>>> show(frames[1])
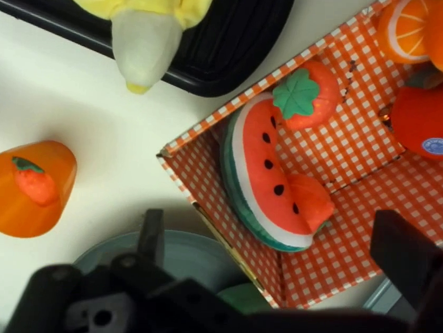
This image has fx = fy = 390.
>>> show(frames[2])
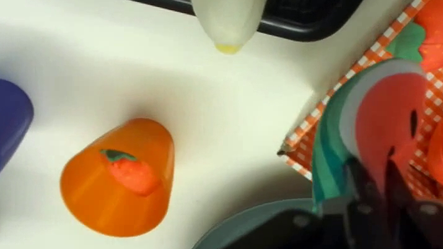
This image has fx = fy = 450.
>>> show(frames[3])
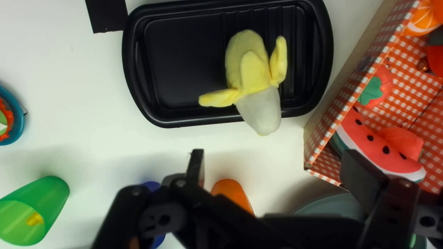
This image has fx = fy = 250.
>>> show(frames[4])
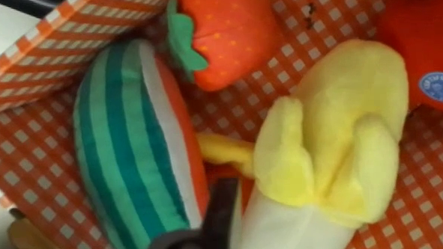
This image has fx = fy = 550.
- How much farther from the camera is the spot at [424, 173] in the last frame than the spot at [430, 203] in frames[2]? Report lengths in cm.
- 14.2 cm.
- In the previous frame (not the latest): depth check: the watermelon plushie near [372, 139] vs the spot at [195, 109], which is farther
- The spot at [195, 109].
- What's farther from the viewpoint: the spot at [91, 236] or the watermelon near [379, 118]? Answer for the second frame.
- The spot at [91, 236].
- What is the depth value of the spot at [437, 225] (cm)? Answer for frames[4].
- 23.9 cm.
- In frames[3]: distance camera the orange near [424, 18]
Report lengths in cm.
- 27.2 cm.
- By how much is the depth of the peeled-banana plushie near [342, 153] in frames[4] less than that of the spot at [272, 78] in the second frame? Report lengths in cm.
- 15.2 cm.
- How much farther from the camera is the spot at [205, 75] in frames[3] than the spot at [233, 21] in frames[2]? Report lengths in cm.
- 7.0 cm.
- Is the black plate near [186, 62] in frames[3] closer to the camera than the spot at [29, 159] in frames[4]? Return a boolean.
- False
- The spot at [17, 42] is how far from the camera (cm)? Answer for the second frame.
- 39.5 cm.
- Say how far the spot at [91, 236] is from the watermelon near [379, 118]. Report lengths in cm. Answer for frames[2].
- 38.3 cm.
